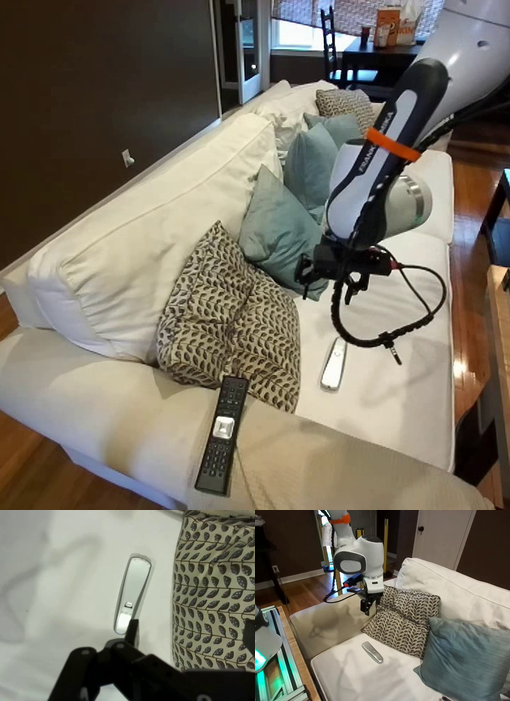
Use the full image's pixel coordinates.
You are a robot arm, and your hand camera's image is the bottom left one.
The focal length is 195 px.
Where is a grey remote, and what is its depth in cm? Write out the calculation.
Location: (132, 592)
Endpoints: (119, 634), (144, 555)
Span in the image = sqrt((144 - 119)**2 + (634 - 555)**2) = 83 px
Actual span ~ 18.0 cm
Distance = focal length * actual span / span in the image = 195 * 18.0 / 83 = 42.3 cm
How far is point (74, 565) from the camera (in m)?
0.38
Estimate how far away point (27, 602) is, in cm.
38.4
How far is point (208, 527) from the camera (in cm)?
36.9
